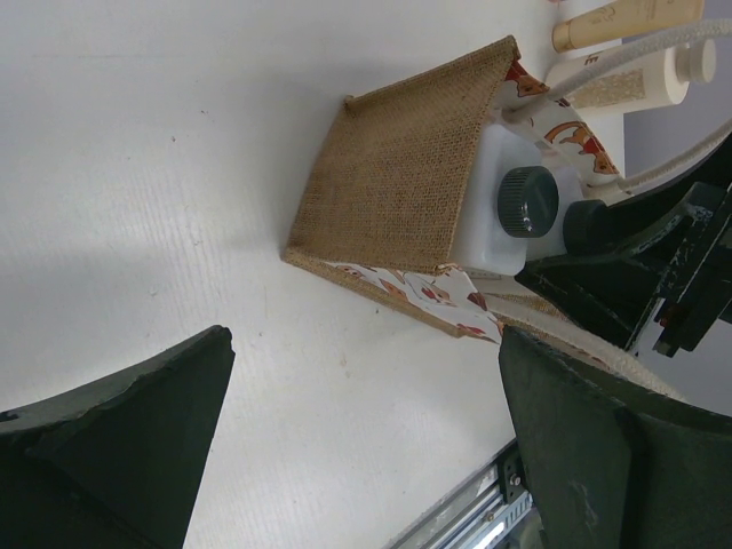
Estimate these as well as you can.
Before grasping the cream bottle at 652,82, should you move the gripper right? Write 1 for yes and 0 for no.
1

Let me know the depth of the cream bottle at 652,82.
43.0 cm

